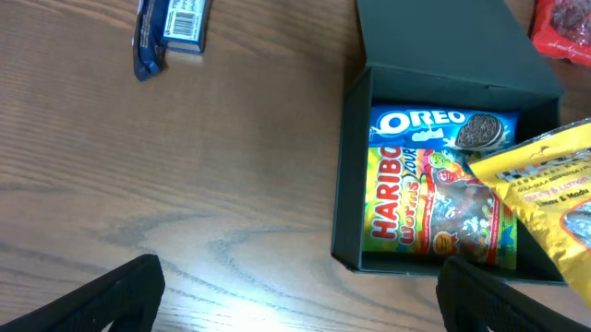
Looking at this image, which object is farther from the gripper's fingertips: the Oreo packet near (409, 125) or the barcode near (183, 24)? The barcode
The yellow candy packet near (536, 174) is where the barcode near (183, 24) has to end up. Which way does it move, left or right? Right
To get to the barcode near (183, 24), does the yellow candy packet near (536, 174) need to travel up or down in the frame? Up
